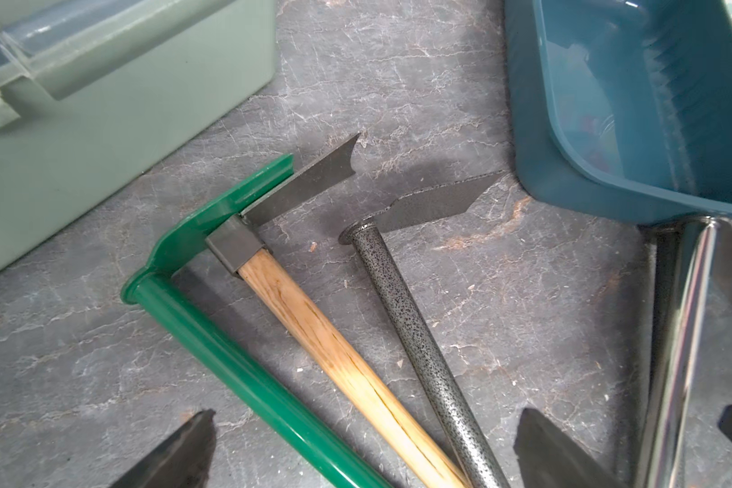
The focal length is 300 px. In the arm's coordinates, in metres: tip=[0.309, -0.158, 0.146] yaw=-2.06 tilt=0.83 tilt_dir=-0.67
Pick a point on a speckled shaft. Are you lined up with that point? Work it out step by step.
Speckled shaft: at (475, 457)
Going straight down, the gripper lands at: (328, 401)
Offset right in the image ≈ 0.090 m
Offset up in the image ≈ -0.029 m
Image right, in the arm's axes = (cos(yaw), sin(yaw)) = (cos(-2.06), sin(-2.06)) = (-0.470, -0.883)
Image up, in the arm's axes = (-sin(yaw), cos(yaw)) = (0.883, -0.470)
Move = offset right × image right + offset up × image up = 0.090 × (-0.470, -0.883) + (-0.029) × (0.883, -0.470) = (-0.068, -0.066) m
Goal = tip + move = (0.309, -0.158) + (-0.068, -0.066) = (0.241, -0.224) m
Distance to move = √((-0.068)² + (-0.066)²) = 0.095 m
Lined up (within 0.02 m)? 0.095 ≥ 0.02, so no
